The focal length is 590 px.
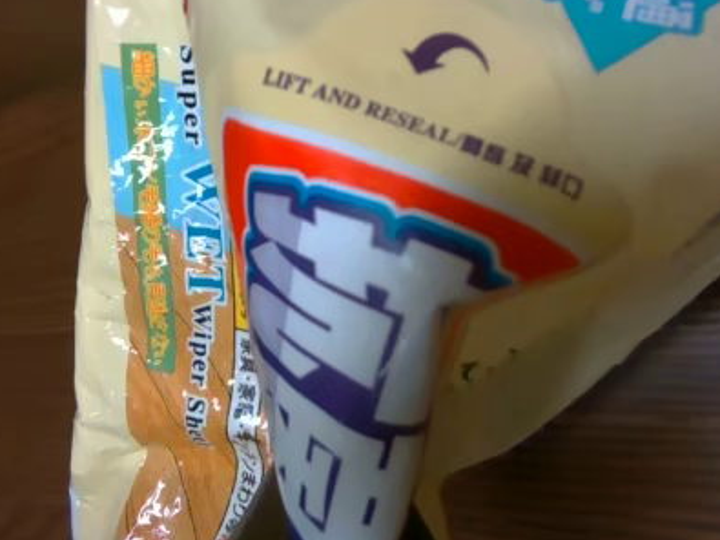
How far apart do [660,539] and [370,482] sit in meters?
0.156

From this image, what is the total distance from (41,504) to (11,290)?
0.130 meters

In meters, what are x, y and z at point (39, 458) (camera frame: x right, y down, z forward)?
(-0.169, 0.099, 0.304)

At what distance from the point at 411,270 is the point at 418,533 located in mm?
31

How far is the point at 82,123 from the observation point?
1.156ft

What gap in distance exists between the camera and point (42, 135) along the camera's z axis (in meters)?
0.372

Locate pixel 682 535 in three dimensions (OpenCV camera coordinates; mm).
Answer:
(91, 75, 171)

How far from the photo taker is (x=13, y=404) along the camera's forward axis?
0.324m

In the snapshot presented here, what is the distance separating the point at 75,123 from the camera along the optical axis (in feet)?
1.167

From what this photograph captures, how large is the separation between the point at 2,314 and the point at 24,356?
0.039m

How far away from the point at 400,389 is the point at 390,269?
0.43 inches

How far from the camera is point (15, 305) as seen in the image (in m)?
0.344

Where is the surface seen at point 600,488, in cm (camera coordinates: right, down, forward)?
(7.3, 6.6, 18.3)

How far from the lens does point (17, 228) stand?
1.186 feet

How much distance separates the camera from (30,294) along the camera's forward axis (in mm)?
340

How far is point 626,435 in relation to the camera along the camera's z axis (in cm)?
18.3

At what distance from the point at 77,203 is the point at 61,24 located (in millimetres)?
103

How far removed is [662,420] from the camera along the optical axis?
0.180 meters
